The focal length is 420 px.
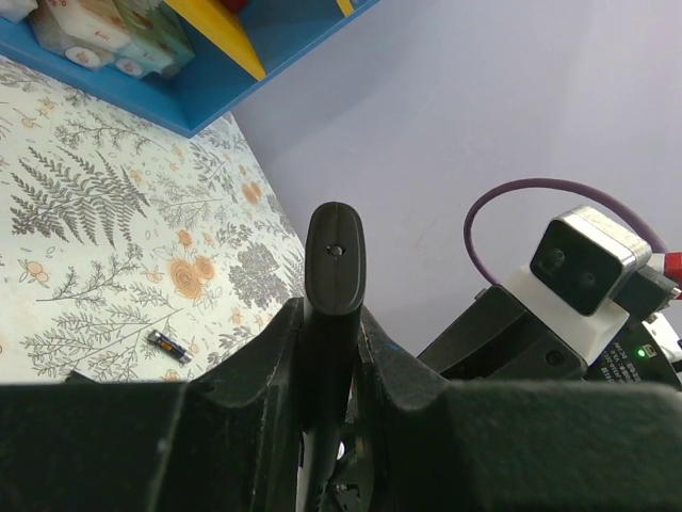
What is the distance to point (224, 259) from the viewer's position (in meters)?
0.512

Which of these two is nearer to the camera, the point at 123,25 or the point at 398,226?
the point at 123,25

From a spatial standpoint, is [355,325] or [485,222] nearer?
[355,325]

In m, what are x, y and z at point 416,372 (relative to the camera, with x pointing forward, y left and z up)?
(0.082, -0.016, -0.022)

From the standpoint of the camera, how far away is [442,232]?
0.760m

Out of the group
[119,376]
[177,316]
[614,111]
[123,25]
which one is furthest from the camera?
[614,111]

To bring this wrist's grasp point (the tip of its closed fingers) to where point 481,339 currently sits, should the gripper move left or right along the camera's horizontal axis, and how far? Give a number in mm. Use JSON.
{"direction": "right", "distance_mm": 74}

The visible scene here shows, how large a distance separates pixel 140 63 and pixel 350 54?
1.375 feet

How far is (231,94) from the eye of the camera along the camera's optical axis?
1.803ft

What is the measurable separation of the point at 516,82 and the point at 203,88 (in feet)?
1.672

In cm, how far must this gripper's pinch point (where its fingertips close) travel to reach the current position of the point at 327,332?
6.1

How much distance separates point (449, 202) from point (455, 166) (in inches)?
2.47

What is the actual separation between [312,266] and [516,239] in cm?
71.4

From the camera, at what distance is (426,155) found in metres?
0.753

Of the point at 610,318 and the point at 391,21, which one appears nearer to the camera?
the point at 610,318

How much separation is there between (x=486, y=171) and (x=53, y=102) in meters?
0.631

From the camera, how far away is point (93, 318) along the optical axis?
306 millimetres

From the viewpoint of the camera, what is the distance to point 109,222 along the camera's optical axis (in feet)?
1.207

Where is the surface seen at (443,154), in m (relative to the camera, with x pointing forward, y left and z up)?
(0.745, -0.199, 0.189)

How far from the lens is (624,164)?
0.670m

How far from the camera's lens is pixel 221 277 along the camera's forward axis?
1.589 ft

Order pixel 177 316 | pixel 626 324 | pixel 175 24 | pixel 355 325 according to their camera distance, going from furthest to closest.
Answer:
pixel 175 24 → pixel 177 316 → pixel 626 324 → pixel 355 325

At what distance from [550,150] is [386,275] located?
35.4 centimetres

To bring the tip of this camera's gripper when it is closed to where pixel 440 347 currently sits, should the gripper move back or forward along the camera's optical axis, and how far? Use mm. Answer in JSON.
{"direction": "forward", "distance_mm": 56}

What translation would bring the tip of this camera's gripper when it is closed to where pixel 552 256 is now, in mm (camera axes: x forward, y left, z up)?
(62, -113, 20)

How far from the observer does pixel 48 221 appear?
0.313 m

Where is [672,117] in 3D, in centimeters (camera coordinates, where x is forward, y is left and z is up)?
(64.5, -53.2, 22.2)
